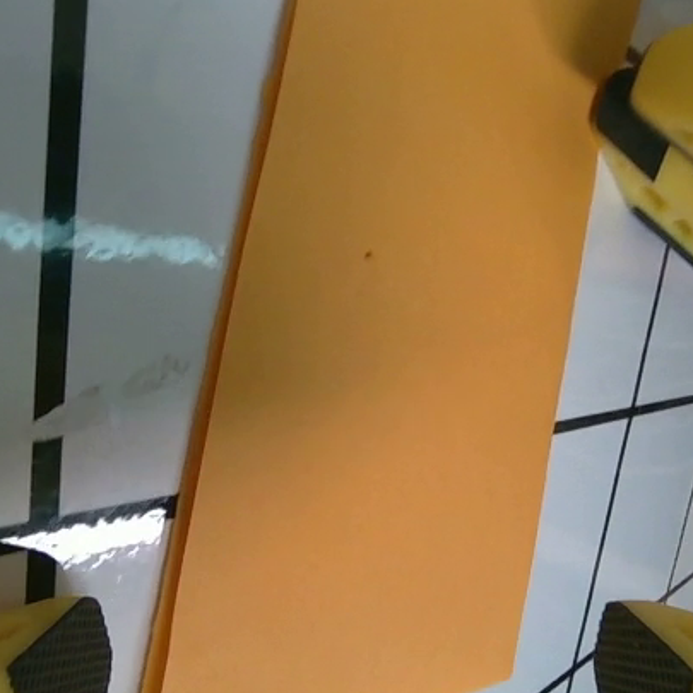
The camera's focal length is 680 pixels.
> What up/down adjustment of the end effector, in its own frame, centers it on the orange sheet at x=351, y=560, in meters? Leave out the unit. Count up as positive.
-0.021
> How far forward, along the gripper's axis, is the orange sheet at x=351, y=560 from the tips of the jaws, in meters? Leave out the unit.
0.039
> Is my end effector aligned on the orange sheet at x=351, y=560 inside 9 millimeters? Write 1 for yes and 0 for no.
0
